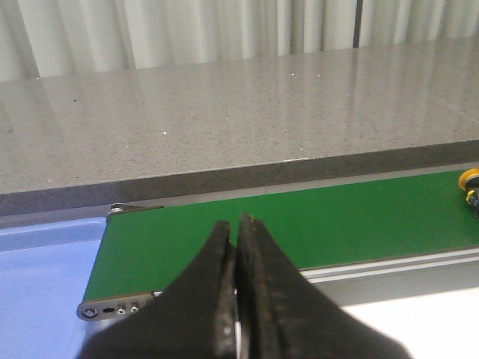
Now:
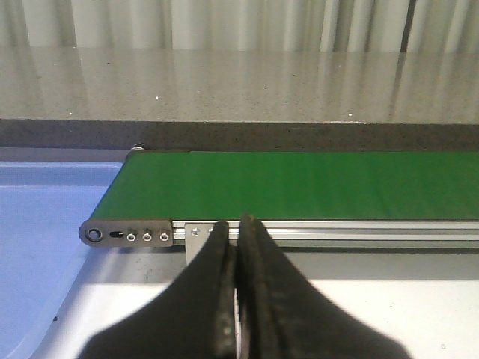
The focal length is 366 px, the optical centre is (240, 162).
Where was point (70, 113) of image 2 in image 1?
[49, 180]
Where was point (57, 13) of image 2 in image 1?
[15, 47]
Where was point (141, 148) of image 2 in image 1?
[119, 209]
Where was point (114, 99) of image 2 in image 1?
[87, 155]
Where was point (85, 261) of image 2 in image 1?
[86, 332]
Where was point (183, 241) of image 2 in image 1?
hidden
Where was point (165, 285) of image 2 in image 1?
hidden
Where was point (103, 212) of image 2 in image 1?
[94, 291]
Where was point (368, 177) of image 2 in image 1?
[317, 219]
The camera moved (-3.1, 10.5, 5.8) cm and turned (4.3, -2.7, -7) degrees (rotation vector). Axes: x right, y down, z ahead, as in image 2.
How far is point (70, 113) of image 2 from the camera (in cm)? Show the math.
Match in image 1: (49, 180)
Lens distortion: small
Without the rotation = (49, 180) rotated by (-4.3, 2.7, 7) degrees = (67, 185)
Shift in y = 185 - 113 = 72 px
Pixels from centre = 185 - 162 = 23 px
Depth = (focal length × move down - pixels from centre × move ahead) / shift = (366 × 10.5 - 23 × 5.8) / 72 = (3843 - 133.4) / 72 = 3709.6 / 72 = 51.5 cm
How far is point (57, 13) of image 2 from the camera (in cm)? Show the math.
Match in image 1: (15, 47)
Lens distortion: small
Without the rotation = (15, 47) rotated by (-4.3, 2.7, 7) degrees = (56, 55)
Shift in y = 55 - 13 = 42 px
Pixels from centre = 55 - 162 = -107 px
Depth = (focal length × move down - pixels from centre × move ahead) / shift = (366 × 10.5 - (-107) × 5.8) / 42 = (3843 - (-620.6)) / 42 = 4463.6 / 42 = 106.3 cm
